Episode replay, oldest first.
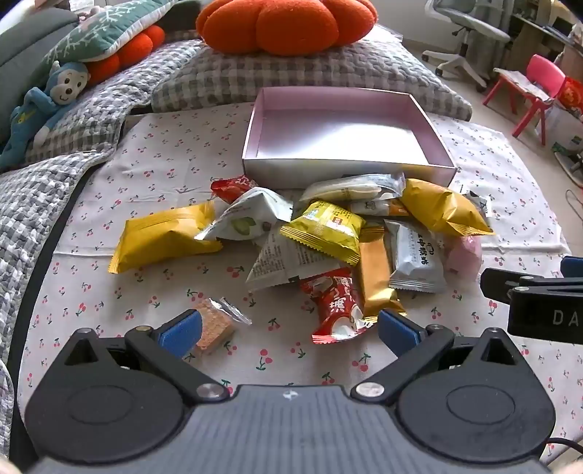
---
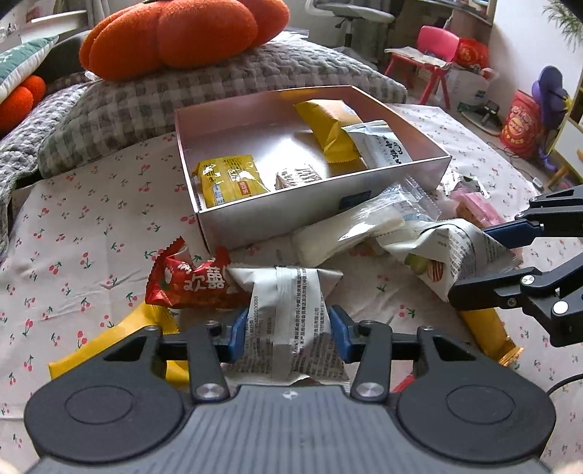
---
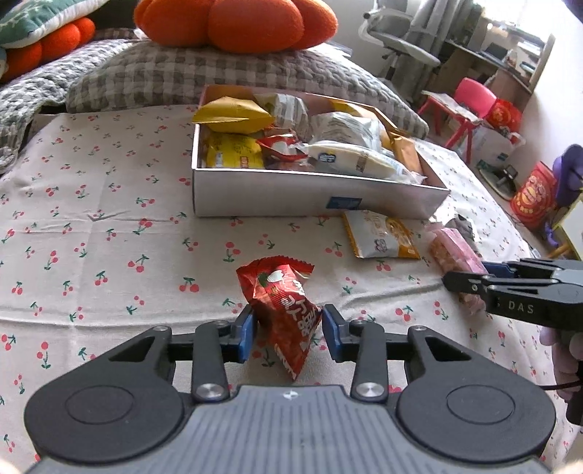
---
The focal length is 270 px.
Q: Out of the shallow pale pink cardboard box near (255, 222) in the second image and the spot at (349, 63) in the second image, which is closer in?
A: shallow pale pink cardboard box near (255, 222) in the second image
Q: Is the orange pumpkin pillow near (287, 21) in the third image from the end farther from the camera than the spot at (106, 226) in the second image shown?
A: Yes.
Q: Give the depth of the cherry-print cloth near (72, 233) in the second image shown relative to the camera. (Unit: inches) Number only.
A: 8.6
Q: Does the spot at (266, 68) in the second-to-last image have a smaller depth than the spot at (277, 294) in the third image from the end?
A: No.
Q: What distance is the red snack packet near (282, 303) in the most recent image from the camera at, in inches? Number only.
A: 5.1
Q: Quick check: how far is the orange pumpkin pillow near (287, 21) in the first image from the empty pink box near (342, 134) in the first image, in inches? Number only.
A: 8.6
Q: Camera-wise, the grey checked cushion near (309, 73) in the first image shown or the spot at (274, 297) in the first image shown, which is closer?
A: spot at (274, 297) in the first image shown
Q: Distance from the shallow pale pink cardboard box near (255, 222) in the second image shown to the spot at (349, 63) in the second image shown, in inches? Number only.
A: 15.2
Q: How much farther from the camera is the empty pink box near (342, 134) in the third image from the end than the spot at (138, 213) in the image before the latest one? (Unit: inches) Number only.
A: 5.4
